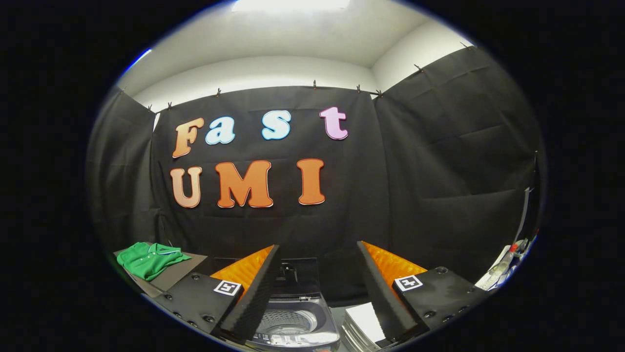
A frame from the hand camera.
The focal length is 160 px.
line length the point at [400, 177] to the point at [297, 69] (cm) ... 174.8
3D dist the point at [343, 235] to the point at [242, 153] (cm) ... 97.3
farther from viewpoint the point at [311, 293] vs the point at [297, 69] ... point at [297, 69]
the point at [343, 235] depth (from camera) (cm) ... 107.2
